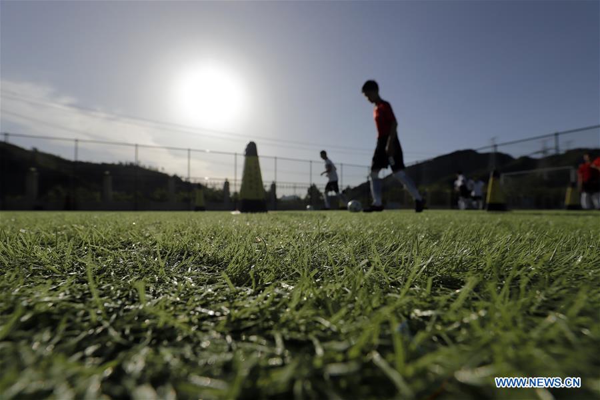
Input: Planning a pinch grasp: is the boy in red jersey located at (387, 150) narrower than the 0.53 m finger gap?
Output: yes
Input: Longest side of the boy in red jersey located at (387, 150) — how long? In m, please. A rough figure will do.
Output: 1.8 m
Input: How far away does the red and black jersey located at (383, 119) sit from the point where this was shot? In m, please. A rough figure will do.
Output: 4.6 m
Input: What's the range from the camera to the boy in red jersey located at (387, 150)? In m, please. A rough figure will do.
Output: 4.6 m
